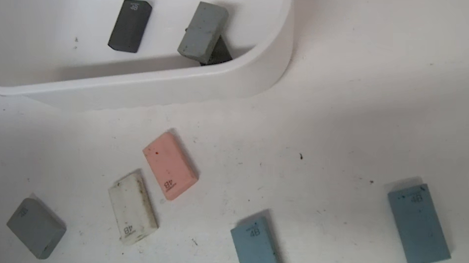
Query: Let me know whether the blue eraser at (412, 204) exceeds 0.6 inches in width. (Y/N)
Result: Y.
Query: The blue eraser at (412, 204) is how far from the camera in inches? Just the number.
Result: 8.3
